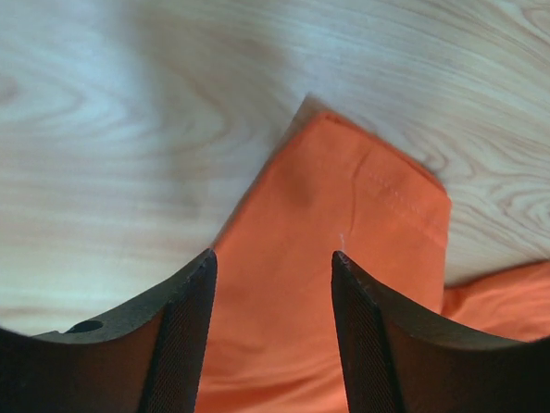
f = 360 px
The spot at pixel (489, 106) is at a depth of 0.145m.
As far as I can tell, the spot at pixel (382, 335) is 0.078m from the camera.
The z-distance from the camera to the spot at pixel (101, 121) is 0.124m.
The range from the camera to the spot at pixel (232, 98) is 0.126m.
From the viewpoint of this photo, the spot at pixel (441, 153) is 0.157m away.
Between the spot at pixel (293, 363) and the spot at pixel (144, 68), the more distant from the lens is the spot at pixel (293, 363).
The vector from the spot at pixel (232, 98) to the spot at pixel (382, 335) has a length of 0.090m.
